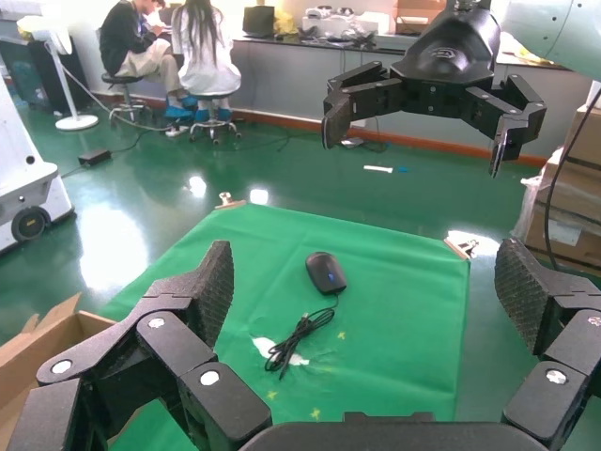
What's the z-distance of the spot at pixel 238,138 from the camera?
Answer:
Its depth is about 139.0 in.
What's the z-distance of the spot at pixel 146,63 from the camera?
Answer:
Its depth is about 132.9 in.
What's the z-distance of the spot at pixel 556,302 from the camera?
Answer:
Its depth is about 4.2 in.
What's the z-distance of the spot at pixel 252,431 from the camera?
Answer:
Its depth is about 2.9 in.
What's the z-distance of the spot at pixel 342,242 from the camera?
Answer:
Its depth is about 34.0 in.
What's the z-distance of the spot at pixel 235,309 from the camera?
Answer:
Its depth is about 27.9 in.
